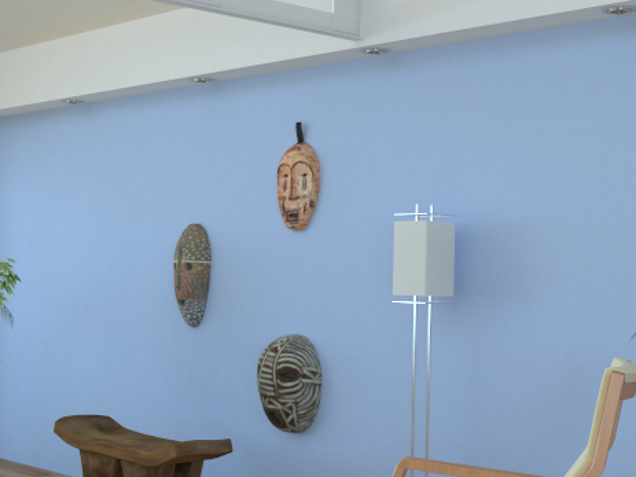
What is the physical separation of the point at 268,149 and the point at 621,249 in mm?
2018

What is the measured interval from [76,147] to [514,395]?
3.42 m

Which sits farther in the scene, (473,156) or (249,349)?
(249,349)

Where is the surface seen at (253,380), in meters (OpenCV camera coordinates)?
(-0.32, 0.70, 5.96)

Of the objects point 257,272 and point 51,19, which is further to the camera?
point 51,19

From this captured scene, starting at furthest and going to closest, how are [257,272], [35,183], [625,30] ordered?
[35,183]
[257,272]
[625,30]

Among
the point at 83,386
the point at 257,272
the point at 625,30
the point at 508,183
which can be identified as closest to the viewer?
the point at 625,30

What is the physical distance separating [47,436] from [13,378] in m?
0.53

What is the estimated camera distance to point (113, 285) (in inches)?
270

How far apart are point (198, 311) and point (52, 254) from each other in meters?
1.50

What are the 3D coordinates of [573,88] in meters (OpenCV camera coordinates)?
(0.97, -0.57, 4.70)

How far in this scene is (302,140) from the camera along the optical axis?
575 cm

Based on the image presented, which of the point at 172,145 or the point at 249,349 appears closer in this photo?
the point at 249,349

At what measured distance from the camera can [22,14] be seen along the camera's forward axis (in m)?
6.80

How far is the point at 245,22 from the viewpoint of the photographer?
579cm

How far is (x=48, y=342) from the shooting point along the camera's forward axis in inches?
289

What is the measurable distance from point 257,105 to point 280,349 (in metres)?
1.24

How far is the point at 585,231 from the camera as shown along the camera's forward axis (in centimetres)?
463

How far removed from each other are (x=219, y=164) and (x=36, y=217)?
5.89ft

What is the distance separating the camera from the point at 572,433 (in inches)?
183

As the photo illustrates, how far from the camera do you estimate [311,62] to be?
18.5 feet

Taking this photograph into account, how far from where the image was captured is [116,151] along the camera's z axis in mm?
6880

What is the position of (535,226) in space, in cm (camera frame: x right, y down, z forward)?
(84, -5, 480)
